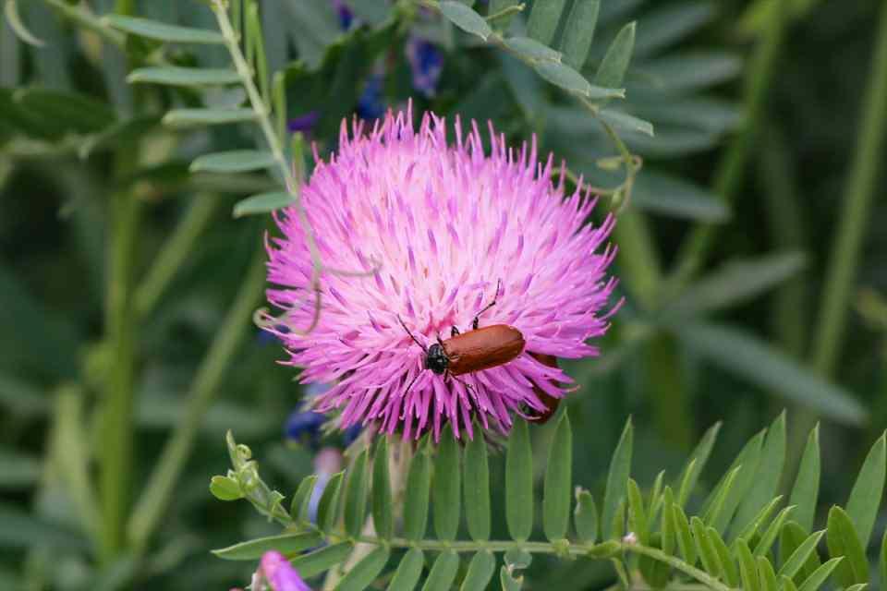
Measured across, the spiky floret comes to 4.2 cm.
A ruler laid along the red beetle at <472, 347> would read about 1.2 cm.
The distance separating the red beetle at <472, 347> and the spiky floret at <437, 275> is roughly 1.0 cm.
Between the small purple flower at <424, 65> and the red beetle at <472, 347>, the one closer to the camera is the red beetle.
